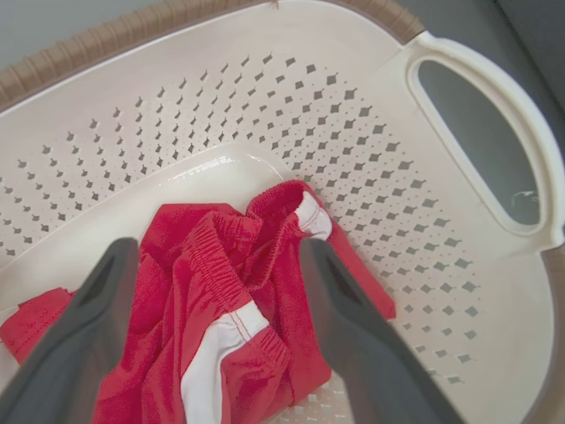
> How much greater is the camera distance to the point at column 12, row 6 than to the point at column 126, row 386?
6.0 centimetres
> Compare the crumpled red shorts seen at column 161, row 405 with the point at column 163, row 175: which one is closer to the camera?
the crumpled red shorts seen at column 161, row 405
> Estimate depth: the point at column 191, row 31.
16.7 centimetres
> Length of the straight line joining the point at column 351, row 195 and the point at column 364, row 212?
1.4 centimetres
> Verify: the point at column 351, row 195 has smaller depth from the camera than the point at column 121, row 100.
nope
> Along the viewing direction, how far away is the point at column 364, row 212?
27.4 centimetres
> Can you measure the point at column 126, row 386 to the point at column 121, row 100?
14.9 centimetres
